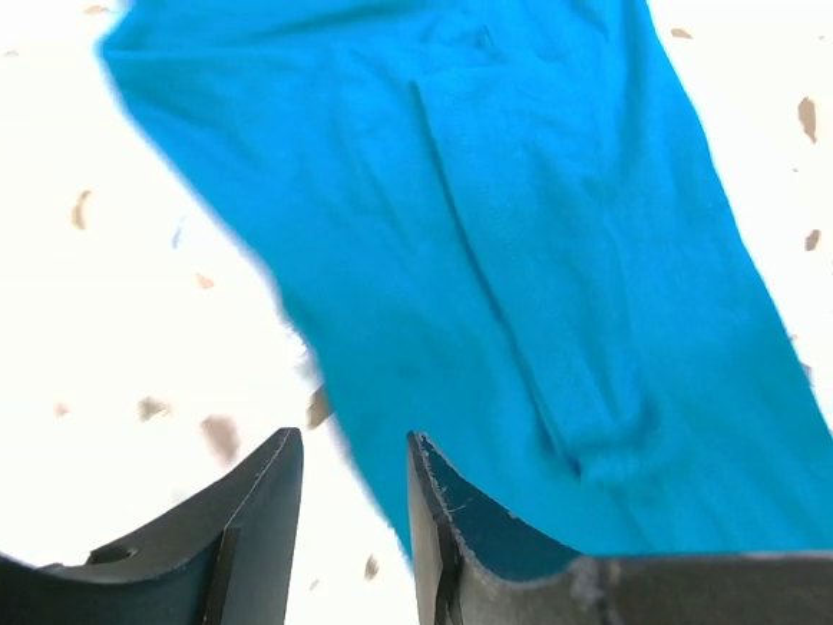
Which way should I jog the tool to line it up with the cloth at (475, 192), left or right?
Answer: right
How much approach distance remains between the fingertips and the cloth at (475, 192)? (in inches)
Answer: 4.6
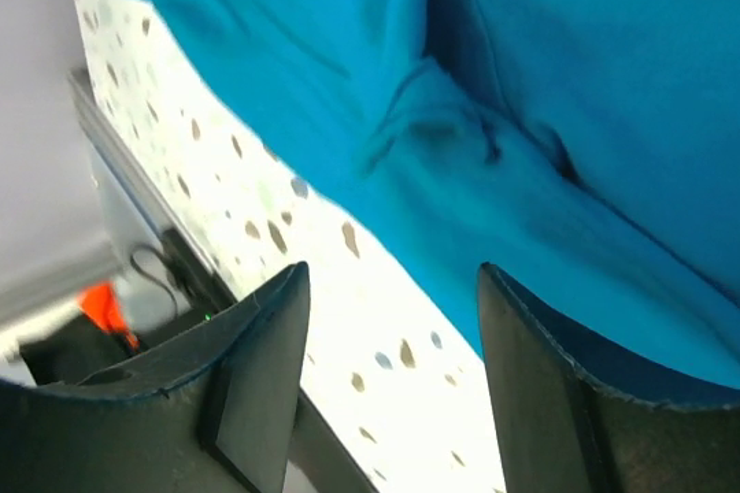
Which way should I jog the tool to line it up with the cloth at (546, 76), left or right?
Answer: right
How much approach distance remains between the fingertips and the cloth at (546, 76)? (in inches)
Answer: 1.3
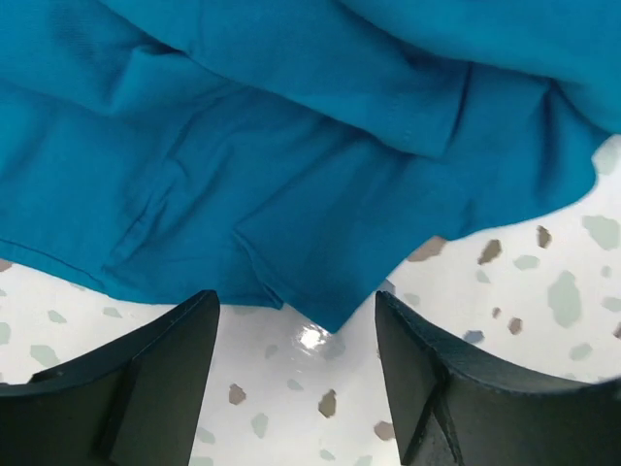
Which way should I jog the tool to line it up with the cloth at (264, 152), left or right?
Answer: left
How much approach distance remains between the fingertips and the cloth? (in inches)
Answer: 1.9
